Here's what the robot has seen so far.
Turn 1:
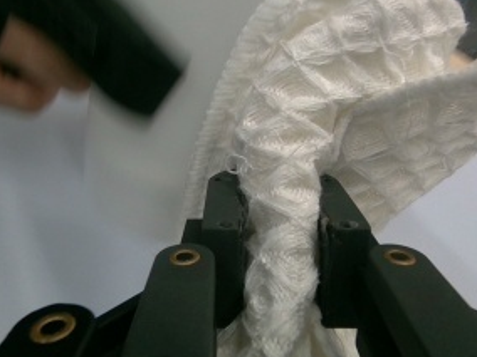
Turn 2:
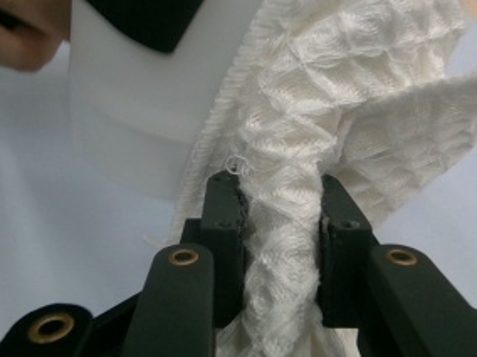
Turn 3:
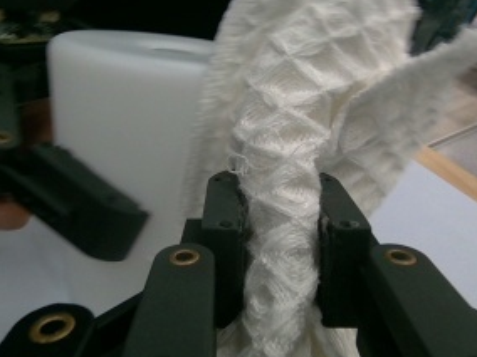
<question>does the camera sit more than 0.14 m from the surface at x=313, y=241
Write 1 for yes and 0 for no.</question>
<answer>0</answer>
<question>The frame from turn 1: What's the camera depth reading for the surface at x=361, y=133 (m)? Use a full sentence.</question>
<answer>The range from the camera to the surface at x=361, y=133 is 0.111 m.</answer>
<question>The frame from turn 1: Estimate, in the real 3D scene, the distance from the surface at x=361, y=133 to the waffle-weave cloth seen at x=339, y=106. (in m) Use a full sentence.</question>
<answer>A string stretched from the surface at x=361, y=133 to the waffle-weave cloth seen at x=339, y=106 would measure 0.018 m.</answer>
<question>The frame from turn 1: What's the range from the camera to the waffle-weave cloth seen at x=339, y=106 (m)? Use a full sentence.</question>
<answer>The estimated depth of the waffle-weave cloth seen at x=339, y=106 from the camera is 0.097 m.</answer>
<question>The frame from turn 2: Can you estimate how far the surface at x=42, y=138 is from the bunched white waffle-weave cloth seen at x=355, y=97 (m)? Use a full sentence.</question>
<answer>From the bunched white waffle-weave cloth seen at x=355, y=97 to the surface at x=42, y=138 it is 0.196 m.</answer>
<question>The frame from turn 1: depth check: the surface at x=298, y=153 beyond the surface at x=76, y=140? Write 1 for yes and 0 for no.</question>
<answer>0</answer>
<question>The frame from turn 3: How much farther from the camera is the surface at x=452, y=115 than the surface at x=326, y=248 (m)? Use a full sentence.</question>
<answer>Subtracting the depth of the surface at x=326, y=248 from that of the surface at x=452, y=115 gives 2.228 m.</answer>
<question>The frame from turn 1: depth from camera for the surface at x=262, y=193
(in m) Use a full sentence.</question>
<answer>The distance from the camera to the surface at x=262, y=193 comes out to 0.089 m.</answer>
